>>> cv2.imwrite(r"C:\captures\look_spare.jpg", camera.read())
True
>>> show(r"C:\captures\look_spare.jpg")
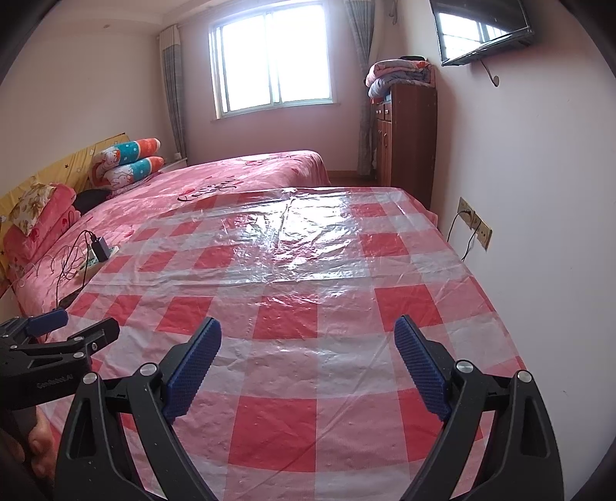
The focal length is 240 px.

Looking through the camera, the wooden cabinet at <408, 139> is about fifty-one inches away.
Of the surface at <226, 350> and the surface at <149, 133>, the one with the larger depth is the surface at <149, 133>.
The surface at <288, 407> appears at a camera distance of six inches.
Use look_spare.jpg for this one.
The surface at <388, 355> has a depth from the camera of seven inches.
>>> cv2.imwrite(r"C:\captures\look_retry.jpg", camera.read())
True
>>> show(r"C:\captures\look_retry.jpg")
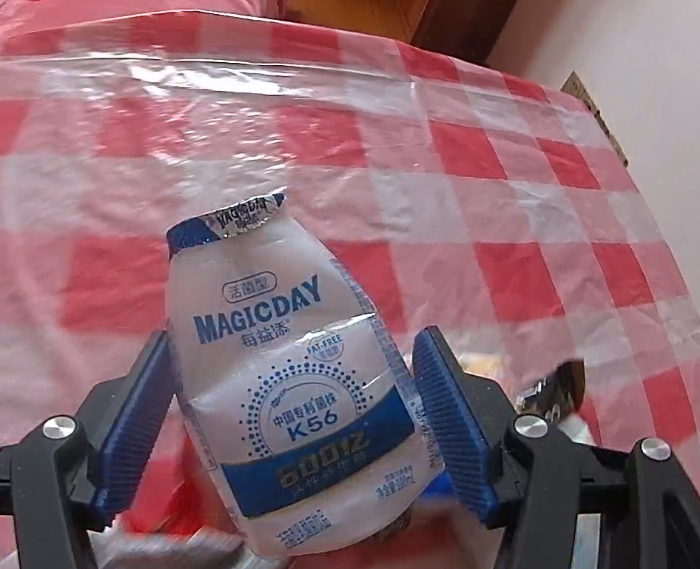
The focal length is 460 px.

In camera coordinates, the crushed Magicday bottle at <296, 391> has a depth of four inches.
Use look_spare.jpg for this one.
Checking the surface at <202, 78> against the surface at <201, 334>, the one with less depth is the surface at <201, 334>.
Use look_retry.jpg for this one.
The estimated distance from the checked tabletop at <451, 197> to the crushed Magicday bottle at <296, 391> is nine inches.
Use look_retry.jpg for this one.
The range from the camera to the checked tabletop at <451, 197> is eleven inches.
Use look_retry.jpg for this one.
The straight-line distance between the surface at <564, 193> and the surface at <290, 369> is twelve inches.
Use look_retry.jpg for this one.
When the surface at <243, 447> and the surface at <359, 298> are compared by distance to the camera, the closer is the surface at <243, 447>.
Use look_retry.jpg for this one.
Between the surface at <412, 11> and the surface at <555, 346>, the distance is sixty-two inches.
